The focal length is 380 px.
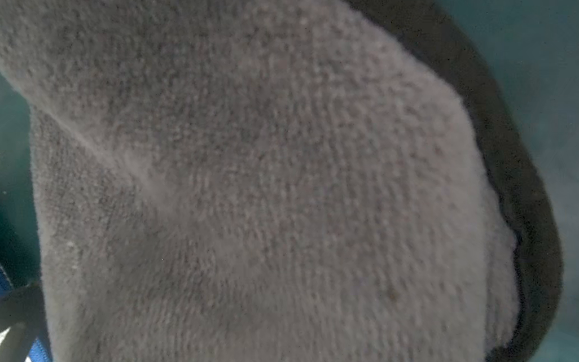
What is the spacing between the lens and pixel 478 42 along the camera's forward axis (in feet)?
0.320

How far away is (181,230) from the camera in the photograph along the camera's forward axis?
92 millimetres

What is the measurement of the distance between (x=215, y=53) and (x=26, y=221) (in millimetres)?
109

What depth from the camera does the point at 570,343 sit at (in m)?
0.116

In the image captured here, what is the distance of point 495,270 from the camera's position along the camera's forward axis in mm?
97

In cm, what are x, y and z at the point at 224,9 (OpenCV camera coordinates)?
(-1.5, -3.5, 8.5)

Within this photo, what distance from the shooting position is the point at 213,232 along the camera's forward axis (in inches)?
3.54

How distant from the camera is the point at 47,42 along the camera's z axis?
0.276ft

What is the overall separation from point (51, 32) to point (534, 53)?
4.39 inches

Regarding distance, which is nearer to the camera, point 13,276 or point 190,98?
point 190,98

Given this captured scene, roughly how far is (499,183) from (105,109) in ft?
0.305

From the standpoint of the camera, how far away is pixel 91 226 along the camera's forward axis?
0.095 meters

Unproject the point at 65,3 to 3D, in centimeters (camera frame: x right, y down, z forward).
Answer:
(-5.2, -3.8, 8.2)

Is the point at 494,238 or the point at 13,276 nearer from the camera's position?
the point at 494,238

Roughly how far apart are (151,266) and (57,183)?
0.034m

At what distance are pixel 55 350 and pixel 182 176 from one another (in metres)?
0.059

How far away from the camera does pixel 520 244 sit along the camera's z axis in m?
0.097

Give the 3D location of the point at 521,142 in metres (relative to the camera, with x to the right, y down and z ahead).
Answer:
(0.050, -0.008, 0.094)

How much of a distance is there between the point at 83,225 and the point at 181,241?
0.029 meters

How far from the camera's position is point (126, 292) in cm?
9.2
